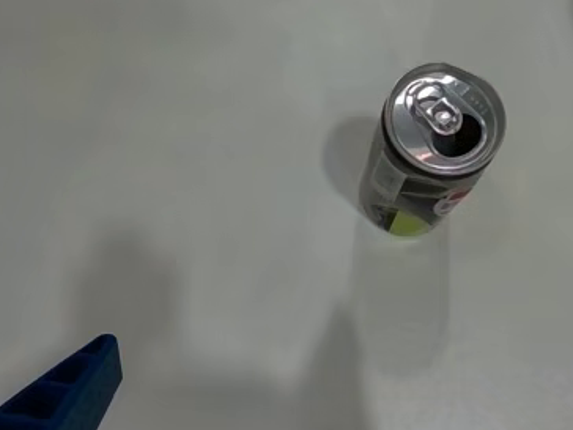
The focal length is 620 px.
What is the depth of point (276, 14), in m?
0.384
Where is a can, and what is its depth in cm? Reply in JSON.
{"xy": [432, 137], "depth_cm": 25.4}
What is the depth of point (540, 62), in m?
0.391
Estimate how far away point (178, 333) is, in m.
0.310
